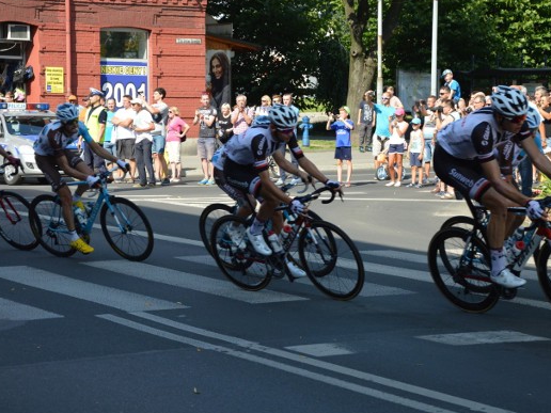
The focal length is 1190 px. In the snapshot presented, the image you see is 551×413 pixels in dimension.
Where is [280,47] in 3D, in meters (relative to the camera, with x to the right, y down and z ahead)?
(0.20, -6.73, 50.41)

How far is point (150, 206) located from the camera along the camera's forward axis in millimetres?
18933

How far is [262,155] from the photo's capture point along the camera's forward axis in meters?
10.4

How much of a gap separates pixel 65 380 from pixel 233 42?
3347 centimetres

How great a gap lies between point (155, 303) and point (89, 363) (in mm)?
2310

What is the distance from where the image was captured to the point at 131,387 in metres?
6.98

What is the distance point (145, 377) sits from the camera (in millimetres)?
7257

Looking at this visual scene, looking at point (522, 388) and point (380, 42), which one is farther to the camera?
point (380, 42)

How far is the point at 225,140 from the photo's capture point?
2314cm

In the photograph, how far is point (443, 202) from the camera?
65.3 feet

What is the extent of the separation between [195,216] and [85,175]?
4.93 m

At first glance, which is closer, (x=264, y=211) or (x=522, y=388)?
(x=522, y=388)

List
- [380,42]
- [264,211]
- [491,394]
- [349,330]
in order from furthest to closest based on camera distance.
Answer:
[380,42], [264,211], [349,330], [491,394]

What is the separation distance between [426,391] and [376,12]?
5118cm

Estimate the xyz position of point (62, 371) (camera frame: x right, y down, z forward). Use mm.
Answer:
(-1326, 1030, 7416)

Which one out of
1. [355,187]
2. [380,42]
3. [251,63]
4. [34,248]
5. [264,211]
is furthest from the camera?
[251,63]

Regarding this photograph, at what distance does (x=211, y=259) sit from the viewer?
12759 millimetres

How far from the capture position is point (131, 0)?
3380cm

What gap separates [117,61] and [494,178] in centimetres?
2587

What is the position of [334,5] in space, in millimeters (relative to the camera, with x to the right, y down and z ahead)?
(3029, -10259, 60911)

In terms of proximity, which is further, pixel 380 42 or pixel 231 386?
pixel 380 42

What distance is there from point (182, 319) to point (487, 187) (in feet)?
8.45

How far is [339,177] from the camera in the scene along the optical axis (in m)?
24.0
